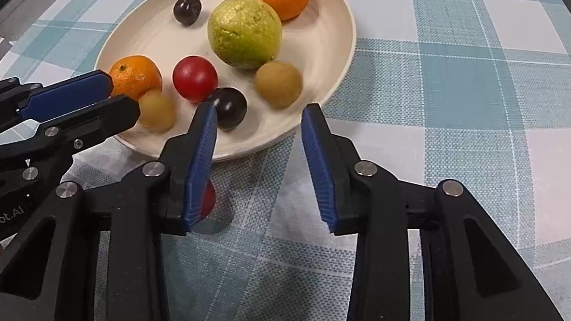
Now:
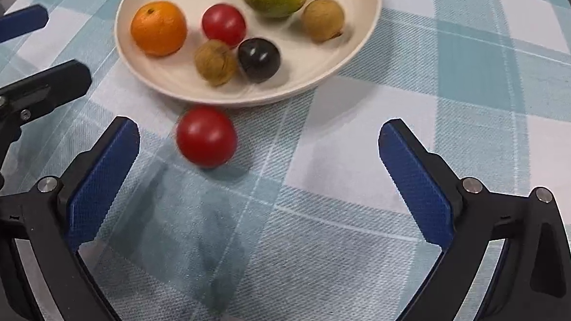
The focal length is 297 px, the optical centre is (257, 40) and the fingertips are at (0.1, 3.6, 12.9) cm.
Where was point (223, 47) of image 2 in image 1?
[194, 101]
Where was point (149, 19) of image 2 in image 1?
[122, 76]
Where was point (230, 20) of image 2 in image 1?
[200, 73]
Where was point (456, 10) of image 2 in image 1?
[441, 29]
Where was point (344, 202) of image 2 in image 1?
[329, 249]
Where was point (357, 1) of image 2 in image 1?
[333, 35]
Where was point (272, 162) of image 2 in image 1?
[253, 213]
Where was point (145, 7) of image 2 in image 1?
[119, 63]
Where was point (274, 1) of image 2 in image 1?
[242, 49]
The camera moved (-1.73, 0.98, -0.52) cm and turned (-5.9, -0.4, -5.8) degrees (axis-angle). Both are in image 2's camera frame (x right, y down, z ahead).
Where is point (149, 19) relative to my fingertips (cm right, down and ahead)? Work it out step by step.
Same point in image 1: (122, 76)
Lens distortion: too large to triangulate
Depth: about 18.5 cm
Right of the camera: about -7.0 cm
Down from the camera: about -1.4 cm
Offset = (right, down, depth) - fingertips = (-7.0, -1.4, 18.5) - (0.1, 3.6, 12.9) = (-7.1, -5.0, 5.6) cm
Is that point where the fingertips would close? no
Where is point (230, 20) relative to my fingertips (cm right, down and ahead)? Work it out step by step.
Same point in image 1: (200, 73)
Lens distortion: small
With the camera's turn undone = (200, 73) rotated by (5.9, 0.4, 5.8) degrees = (201, 37)
Parallax in x = 201 - 230 = -29 px
Pixels from centre = 201 - 257 = -56 px
Depth = (focal length * move right - pixels from centre * move ahead) / parallax = (297 * (-1.73) - (-56) * (-0.52)) / (-29) = (-513.81 - 29.12) / (-29) = -542.93 / (-29) = 18.7 cm
Right of the camera = (x - centre x) * depth / focal length = (230 - 257) * 18.7 / 297 = -1.7 cm
Down from the camera = (y - centre y) * depth / focal length = (20 - 40) * 18.7 / 297 = -1.3 cm
Offset = (right, down, depth) - fingertips = (-1.7, -1.3, 18.7) - (0.1, 3.6, 12.9) = (-1.8, -4.9, 5.8) cm
Is that point where the fingertips would close? no
